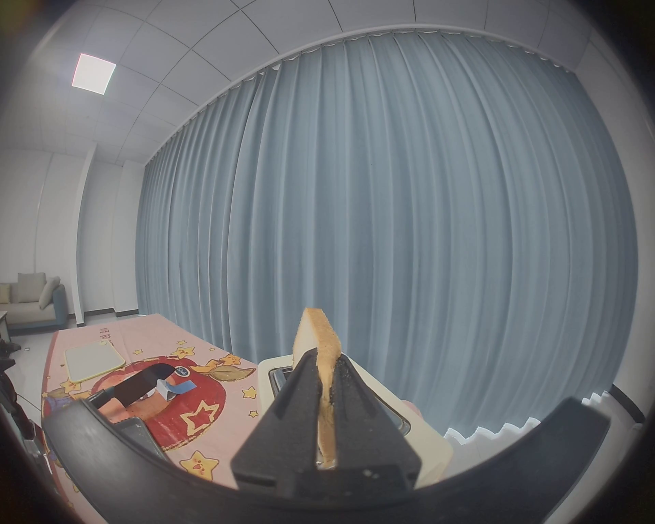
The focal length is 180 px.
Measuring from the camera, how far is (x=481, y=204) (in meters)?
0.601

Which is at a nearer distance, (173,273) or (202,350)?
(202,350)

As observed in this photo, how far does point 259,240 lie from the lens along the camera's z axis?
0.998 meters

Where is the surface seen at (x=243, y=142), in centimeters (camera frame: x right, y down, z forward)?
(-59.7, -84.7, 104.4)

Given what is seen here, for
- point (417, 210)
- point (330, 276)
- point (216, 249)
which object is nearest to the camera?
point (417, 210)

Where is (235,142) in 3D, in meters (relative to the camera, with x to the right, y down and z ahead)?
(-0.700, -0.908, 1.097)

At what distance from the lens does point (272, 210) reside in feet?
3.283

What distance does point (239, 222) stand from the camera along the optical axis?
104.7 cm

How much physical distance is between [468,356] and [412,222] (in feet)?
2.287

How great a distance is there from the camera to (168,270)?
1.559 m

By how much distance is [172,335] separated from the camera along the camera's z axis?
20.44 inches

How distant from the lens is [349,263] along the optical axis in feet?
2.504

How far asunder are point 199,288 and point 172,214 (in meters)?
0.993

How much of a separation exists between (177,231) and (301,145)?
1.506 metres

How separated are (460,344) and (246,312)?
4.023ft

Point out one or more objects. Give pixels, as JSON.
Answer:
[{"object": "slice", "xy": [314, 334]}]

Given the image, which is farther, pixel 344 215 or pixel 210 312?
pixel 210 312

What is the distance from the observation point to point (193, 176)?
133.7 centimetres
